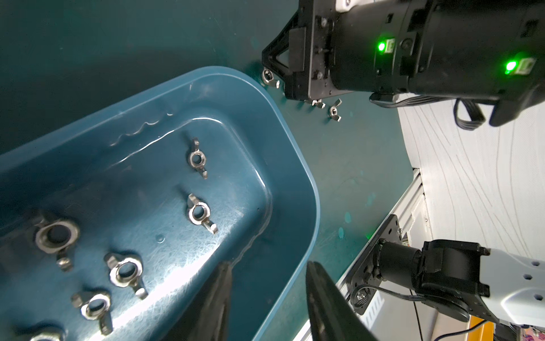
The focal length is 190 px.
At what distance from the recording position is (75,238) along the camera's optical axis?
0.420ft

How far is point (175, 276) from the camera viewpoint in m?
0.162

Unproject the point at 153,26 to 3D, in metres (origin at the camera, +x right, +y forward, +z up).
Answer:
(-0.101, 0.165, 0.113)

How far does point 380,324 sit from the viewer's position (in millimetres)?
350

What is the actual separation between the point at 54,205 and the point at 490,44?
10.27 inches

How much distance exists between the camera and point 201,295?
0.072 m

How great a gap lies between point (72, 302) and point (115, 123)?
0.393ft

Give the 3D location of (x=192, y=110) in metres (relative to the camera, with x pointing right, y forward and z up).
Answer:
(-0.071, 0.173, 0.047)

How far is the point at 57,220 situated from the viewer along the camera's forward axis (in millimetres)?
123

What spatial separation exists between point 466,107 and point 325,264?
9.16 inches

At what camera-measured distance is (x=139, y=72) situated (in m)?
0.156

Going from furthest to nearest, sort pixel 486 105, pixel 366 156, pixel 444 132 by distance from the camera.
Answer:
1. pixel 444 132
2. pixel 366 156
3. pixel 486 105

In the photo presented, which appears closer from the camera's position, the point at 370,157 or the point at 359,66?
the point at 359,66

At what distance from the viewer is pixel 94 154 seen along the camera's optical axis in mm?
123

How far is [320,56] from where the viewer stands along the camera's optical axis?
5.52 inches

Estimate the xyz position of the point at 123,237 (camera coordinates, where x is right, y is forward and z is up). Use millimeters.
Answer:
(-111, 144, -51)

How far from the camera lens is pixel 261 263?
186 millimetres

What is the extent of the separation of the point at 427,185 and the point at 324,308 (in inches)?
24.03

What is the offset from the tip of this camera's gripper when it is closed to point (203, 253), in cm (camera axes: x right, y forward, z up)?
(-6.2, 8.2, -2.5)

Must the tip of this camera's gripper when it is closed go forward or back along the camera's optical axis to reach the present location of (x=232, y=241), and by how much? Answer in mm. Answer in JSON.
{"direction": "forward", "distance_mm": 99}

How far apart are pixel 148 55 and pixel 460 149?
0.618 m

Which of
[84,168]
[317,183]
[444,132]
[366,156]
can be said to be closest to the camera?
[84,168]

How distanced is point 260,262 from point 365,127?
0.307 m

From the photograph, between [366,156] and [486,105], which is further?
[366,156]

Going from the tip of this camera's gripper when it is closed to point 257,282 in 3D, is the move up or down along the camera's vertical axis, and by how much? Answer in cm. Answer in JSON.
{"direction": "down", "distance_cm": 4.7}

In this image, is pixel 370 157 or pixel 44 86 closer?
pixel 44 86

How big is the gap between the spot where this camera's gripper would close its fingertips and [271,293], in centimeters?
7.8
